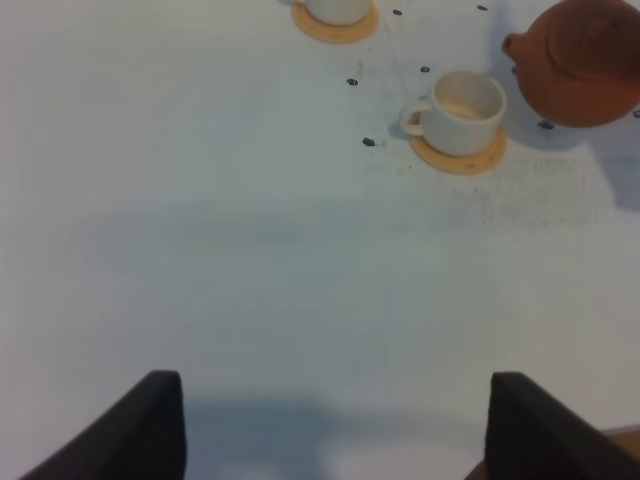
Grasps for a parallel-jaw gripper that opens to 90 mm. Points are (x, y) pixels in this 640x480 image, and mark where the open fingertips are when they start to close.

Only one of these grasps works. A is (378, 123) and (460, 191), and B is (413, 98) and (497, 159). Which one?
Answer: B

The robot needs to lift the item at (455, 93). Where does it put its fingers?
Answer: [[400, 110], [507, 147]]

